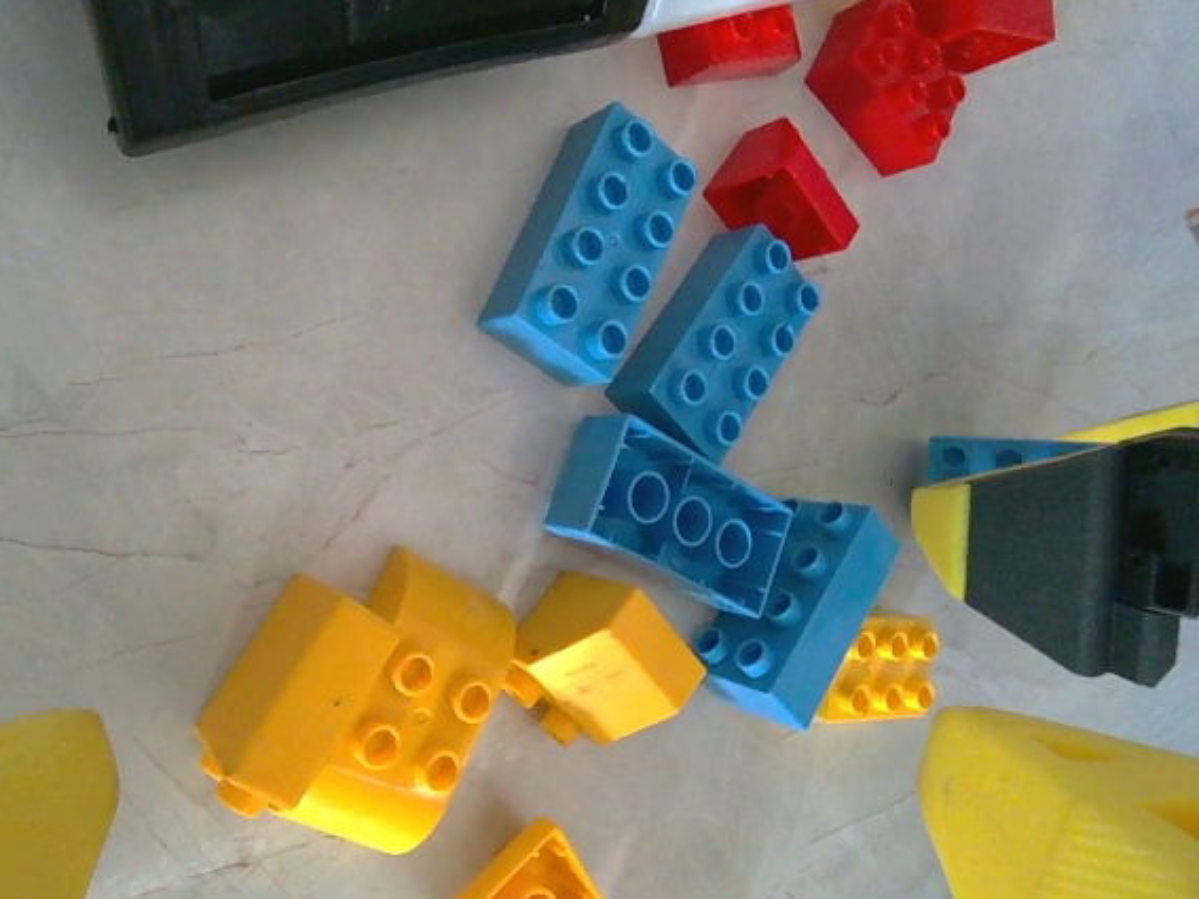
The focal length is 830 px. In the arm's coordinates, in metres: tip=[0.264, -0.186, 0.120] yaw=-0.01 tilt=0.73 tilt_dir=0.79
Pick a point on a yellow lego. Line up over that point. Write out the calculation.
Yellow lego: pixel (533, 895)
Where the gripper would land: (305, 644)
Offset right in the image ≈ 0.057 m
Offset up in the image ≈ -0.065 m
Image right, in the arm's axes = (cos(yaw), sin(yaw)) = (cos(-0.01), sin(-0.01)) = (1.000, -0.010)
Image up, in the arm's axes = (-sin(yaw), cos(yaw)) = (0.010, 1.000)
Move = offset right × image right + offset up × image up = 0.057 × (1.000, -0.010) + (-0.065) × (0.010, 1.000) = (0.056, -0.066) m
Goal = tip + move = (0.264, -0.186) + (0.056, -0.066) = (0.320, -0.252) m
Distance to move = √(0.056² + (-0.066)²) = 0.087 m
Lined up already (within 0.02 m)? 0.087 ≥ 0.02, so no
